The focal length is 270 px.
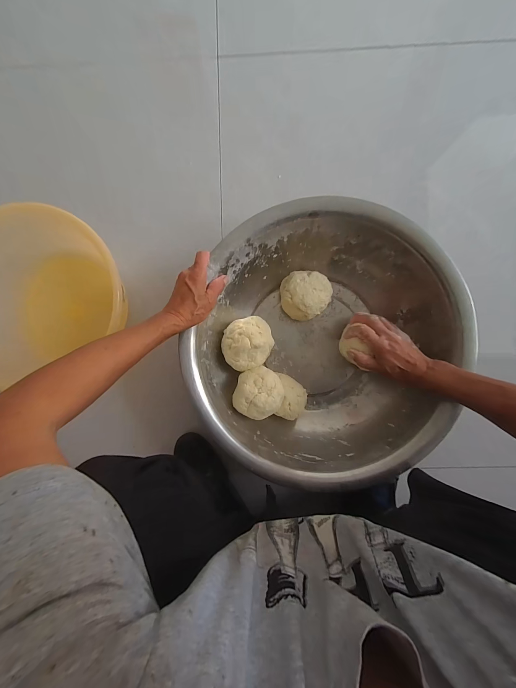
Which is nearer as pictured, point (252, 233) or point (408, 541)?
point (408, 541)

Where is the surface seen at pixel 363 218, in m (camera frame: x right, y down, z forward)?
(0.159, -0.190, 0.402)

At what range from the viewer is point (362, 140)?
504 mm

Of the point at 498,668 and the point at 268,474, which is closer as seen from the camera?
the point at 498,668

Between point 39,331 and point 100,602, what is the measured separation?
49.5 centimetres

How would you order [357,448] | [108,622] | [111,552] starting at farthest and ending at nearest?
[357,448] > [111,552] > [108,622]

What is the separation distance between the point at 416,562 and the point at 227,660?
14.6 cm

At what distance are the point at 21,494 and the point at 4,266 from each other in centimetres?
46.8

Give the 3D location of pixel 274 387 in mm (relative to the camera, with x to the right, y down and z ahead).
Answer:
(26, 70, 432)

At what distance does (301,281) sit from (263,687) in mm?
429

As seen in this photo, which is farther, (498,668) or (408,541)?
(408,541)

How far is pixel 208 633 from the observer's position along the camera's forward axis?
0.485ft

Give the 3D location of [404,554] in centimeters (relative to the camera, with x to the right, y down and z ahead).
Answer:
(11.4, 16.3, 20.6)

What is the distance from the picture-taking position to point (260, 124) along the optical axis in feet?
1.68

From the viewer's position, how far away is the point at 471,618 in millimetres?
156

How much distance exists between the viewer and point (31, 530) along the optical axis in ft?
0.46

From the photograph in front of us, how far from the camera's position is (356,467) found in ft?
1.32

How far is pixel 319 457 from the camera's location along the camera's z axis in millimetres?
433

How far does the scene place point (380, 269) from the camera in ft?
1.51

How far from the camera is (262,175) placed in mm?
524

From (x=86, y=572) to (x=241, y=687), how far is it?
96 millimetres

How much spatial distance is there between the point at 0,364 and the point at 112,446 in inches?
9.08

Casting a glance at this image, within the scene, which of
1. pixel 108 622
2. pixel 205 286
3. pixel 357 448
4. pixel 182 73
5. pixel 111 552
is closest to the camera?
pixel 108 622
